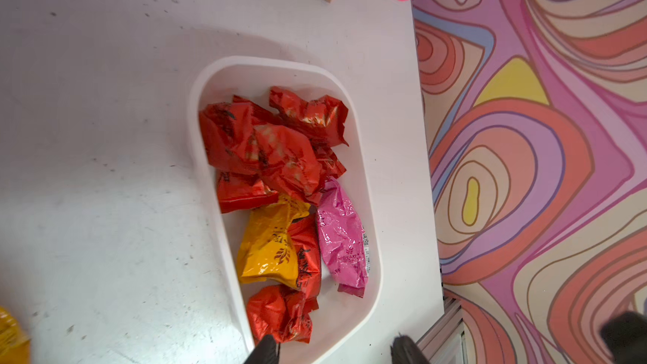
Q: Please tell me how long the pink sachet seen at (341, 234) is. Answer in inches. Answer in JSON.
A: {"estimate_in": 5.0}
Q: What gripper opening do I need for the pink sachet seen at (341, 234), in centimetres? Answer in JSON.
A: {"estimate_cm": 5.4}
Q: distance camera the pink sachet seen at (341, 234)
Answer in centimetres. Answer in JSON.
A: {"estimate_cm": 28.6}
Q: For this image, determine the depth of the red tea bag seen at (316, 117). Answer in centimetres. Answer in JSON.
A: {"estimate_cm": 23.6}
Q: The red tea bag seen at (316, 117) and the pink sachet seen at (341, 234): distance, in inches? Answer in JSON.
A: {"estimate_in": 4.8}
